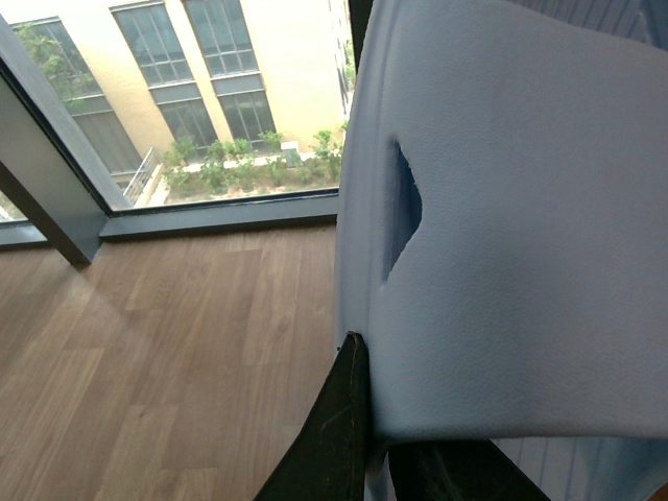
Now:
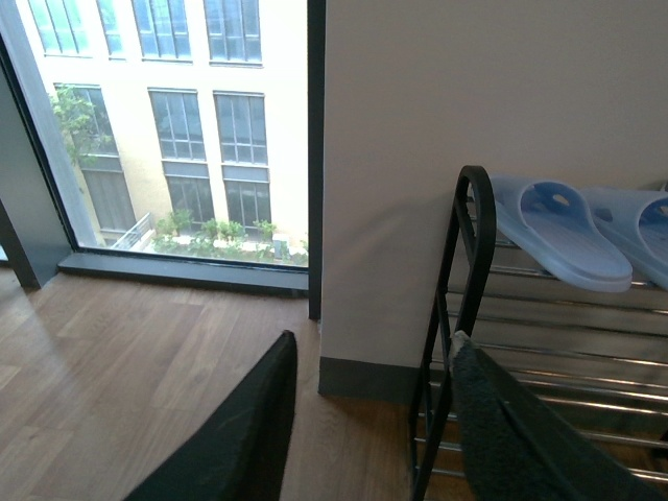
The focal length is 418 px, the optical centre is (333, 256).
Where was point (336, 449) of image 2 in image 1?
hidden
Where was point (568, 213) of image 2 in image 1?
hidden
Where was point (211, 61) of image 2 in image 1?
out of view
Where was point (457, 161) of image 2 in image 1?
hidden
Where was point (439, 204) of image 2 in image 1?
hidden
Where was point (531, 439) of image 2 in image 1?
on the gripper
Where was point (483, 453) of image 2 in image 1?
on the gripper
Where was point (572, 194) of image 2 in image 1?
hidden
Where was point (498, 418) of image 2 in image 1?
on the gripper
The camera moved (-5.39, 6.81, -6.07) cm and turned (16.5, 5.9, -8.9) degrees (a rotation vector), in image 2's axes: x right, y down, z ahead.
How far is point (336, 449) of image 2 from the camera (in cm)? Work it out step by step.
Same point in image 1: hidden, so can't triangulate
Depth: about 76.9 cm
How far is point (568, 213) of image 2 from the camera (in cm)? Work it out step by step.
Same point in image 1: hidden, so can't triangulate
Depth: about 46.2 cm
